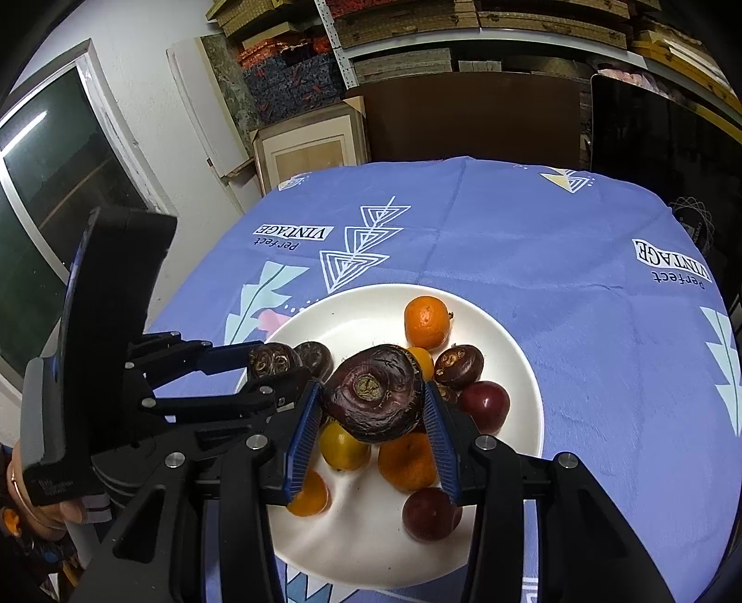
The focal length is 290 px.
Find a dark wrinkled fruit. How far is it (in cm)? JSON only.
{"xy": [372, 394], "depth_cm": 11.1}
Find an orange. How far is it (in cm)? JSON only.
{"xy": [426, 315], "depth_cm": 22.1}
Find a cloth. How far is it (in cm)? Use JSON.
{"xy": [583, 265], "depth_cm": 26.0}
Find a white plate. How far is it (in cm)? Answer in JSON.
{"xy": [356, 543], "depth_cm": 16.0}
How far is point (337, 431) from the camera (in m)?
0.19
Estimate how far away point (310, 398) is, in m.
0.10
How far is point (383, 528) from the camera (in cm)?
16.5
